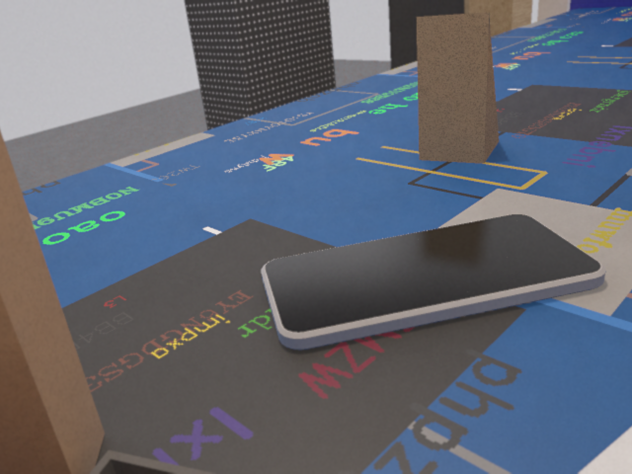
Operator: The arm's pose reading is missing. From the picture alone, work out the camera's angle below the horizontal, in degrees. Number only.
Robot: 26
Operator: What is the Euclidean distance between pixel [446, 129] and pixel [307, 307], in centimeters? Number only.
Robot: 21.2
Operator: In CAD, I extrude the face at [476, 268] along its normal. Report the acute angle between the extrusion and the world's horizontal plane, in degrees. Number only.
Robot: 90
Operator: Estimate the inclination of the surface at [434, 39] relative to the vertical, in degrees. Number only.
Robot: 0
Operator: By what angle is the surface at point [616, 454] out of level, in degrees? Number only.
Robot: 0
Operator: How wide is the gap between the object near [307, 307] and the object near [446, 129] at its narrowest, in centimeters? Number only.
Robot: 10.2
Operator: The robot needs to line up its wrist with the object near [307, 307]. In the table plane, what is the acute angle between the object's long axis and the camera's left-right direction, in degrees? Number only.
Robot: 13
